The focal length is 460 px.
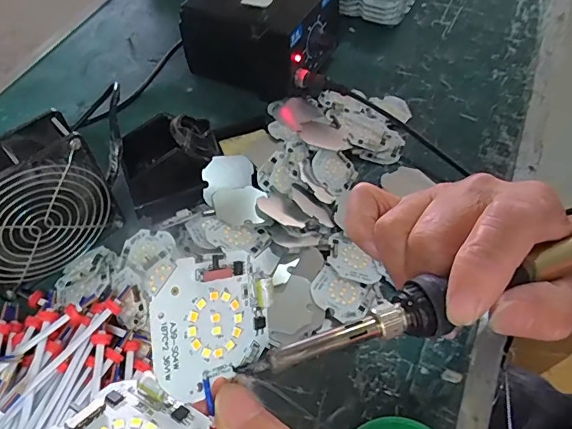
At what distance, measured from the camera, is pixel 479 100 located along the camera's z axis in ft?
1.68

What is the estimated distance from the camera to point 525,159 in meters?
0.46

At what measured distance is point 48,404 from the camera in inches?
11.74

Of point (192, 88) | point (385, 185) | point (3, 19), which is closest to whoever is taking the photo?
point (385, 185)

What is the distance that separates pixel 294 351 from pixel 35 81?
52.2 centimetres

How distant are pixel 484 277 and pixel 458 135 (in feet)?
1.18

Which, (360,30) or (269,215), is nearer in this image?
(269,215)

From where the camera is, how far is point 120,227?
40.5cm

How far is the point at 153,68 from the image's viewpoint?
1.759 ft

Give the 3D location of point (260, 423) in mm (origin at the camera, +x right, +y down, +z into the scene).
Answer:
(-8, 67, 145)

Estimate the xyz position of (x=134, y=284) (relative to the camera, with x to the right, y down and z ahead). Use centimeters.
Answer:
(-11.3, 5.2, 33.3)

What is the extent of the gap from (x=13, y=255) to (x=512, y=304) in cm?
33.8

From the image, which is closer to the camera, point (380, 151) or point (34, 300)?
point (34, 300)

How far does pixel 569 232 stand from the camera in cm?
20.2

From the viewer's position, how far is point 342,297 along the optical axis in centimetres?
36.4

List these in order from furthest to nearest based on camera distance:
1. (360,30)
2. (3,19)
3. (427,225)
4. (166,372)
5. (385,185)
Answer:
(3,19) → (360,30) → (385,185) → (427,225) → (166,372)

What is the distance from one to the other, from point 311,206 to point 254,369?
0.823ft

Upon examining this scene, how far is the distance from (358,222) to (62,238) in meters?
0.26

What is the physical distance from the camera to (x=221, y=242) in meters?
0.36

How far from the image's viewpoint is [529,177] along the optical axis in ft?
1.50

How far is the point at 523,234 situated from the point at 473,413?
0.21 m

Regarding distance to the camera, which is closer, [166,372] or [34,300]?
[166,372]

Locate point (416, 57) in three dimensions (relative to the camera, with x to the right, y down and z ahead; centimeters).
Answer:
(15.5, -18.8, 55.6)
